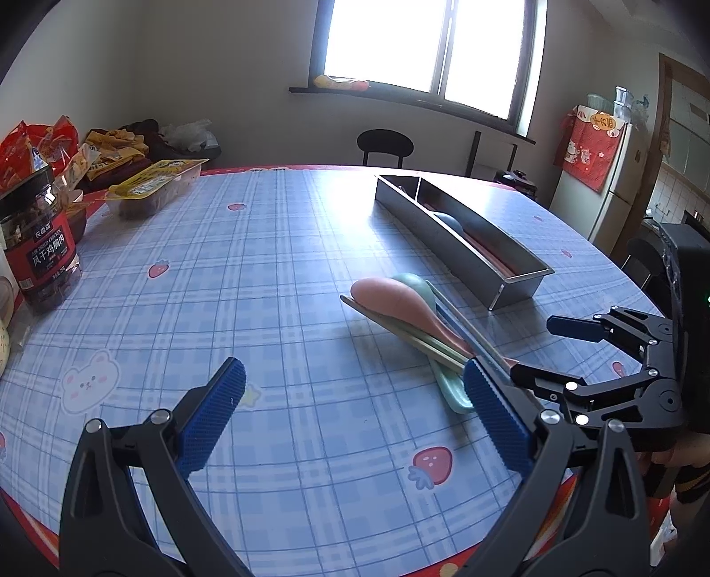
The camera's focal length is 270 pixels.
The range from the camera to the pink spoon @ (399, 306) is 0.194 m.
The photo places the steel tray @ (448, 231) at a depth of 0.272 m.
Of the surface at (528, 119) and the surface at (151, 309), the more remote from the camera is the surface at (528, 119).
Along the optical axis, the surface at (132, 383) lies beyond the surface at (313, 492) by 0.023 m.
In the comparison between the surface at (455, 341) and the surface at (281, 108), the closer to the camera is the surface at (455, 341).
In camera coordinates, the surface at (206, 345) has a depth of 0.173 m.
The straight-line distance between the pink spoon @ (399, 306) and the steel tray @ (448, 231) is 0.125 m.
